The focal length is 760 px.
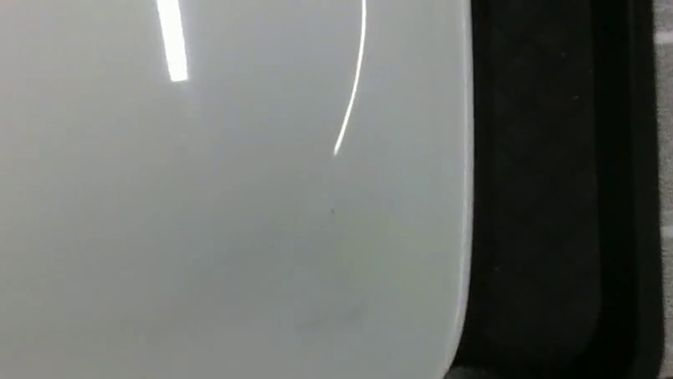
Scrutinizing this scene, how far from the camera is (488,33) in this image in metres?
0.192

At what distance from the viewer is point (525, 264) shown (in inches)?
7.75

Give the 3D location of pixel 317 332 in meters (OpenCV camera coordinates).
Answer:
(-0.005, 0.037, 0.192)

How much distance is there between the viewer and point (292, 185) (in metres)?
0.192

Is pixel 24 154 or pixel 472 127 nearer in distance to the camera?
pixel 472 127

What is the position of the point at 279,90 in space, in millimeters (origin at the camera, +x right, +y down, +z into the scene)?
(-14, -25, 190)

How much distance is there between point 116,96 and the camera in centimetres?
19.7

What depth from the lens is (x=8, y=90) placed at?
0.200 m

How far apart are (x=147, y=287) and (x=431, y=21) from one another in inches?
3.91

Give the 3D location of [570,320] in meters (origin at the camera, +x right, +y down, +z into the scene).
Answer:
(0.060, 0.034, 0.198)

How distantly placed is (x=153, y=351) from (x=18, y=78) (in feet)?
0.267

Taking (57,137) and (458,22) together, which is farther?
(57,137)

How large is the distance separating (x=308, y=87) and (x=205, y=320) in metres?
0.067

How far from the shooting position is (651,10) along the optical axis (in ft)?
0.610

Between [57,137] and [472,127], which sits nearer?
[472,127]

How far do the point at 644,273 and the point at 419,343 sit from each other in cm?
5.8

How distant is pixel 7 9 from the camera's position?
198 millimetres

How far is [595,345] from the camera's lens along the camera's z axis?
0.647ft

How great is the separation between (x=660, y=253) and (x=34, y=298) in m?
0.163

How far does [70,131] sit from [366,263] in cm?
8.6

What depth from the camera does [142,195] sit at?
0.198m
